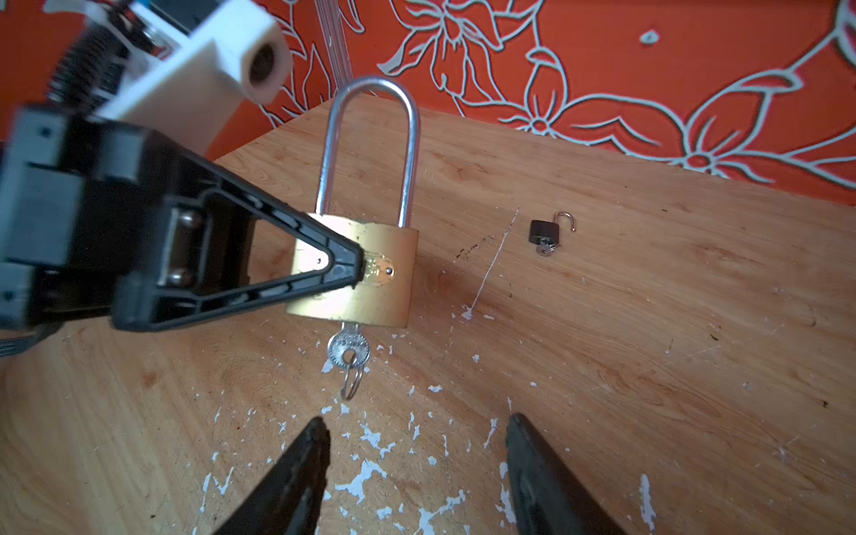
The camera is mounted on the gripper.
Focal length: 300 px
Tool tip moves 12 centimetres along its heading. Still short of the small black padlock seen at [543, 230] afterwards? Yes or no?
Yes.
What left-right shift would put the TCP in line with the brass padlock seen at [389, 286]? I need it in centimetres.
Left: 1.1 centimetres.
Is the small black padlock seen at [543, 230] located on the left relative to the gripper in this image? Yes or no?
No.
